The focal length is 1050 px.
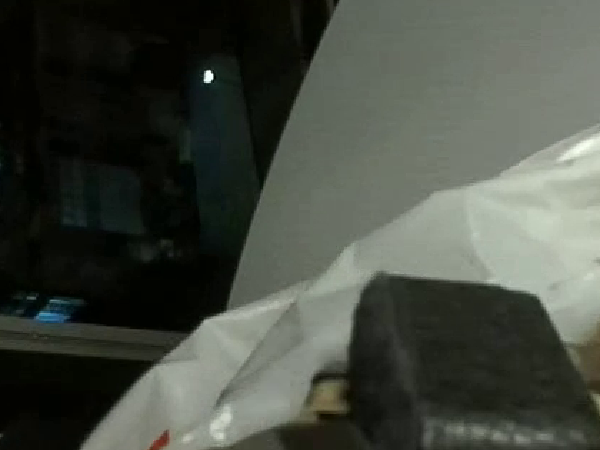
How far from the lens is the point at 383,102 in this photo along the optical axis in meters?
0.427

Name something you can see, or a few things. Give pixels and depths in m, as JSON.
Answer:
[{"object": "dark grey block", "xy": [482, 350], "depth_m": 0.142}]

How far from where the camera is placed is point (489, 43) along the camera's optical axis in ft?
1.257

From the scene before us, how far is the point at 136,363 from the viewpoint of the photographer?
5.470 feet

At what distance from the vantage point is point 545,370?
0.462 feet

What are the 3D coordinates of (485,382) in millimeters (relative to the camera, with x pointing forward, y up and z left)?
(135, -20, -24)

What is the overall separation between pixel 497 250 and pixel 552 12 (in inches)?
6.94

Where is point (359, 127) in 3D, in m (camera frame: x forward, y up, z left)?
(0.437, 0.040, -0.024)

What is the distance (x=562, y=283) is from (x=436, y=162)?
19.1cm

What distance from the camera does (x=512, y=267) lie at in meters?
0.206

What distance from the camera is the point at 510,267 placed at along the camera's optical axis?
0.206m

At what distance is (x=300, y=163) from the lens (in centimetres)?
46.9

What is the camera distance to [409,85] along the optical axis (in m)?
0.415
